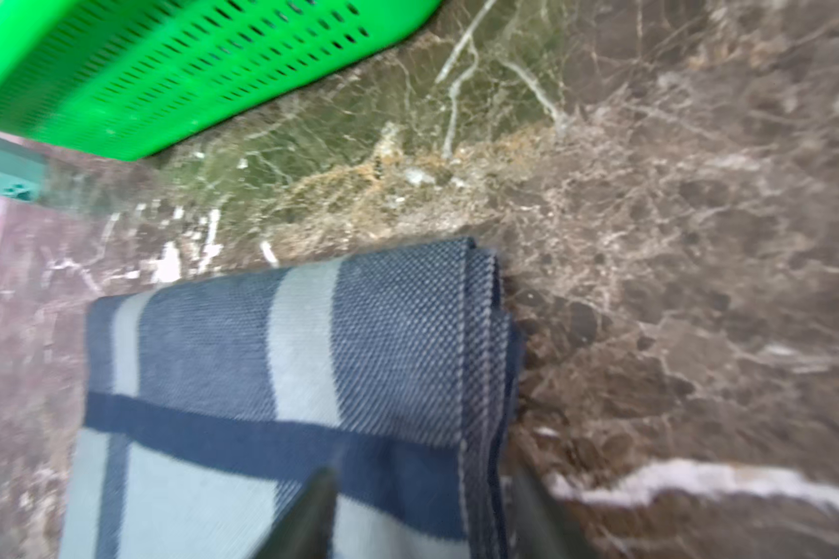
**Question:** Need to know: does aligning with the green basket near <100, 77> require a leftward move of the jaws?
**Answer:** yes

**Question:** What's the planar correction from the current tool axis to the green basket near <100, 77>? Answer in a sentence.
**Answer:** Aligning the claw with the green basket near <100, 77> in the gripper frame takes 15.8 centimetres to the left and 10.6 centimetres up.

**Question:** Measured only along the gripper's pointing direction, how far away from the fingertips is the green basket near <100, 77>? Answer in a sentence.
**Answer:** In the gripper's forward direction, the gap from the tips to the green basket near <100, 77> measures 12.8 centimetres.

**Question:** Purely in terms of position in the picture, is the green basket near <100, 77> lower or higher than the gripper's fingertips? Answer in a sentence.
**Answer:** In the picture, the green basket near <100, 77> appears higher than the gripper's fingertips.

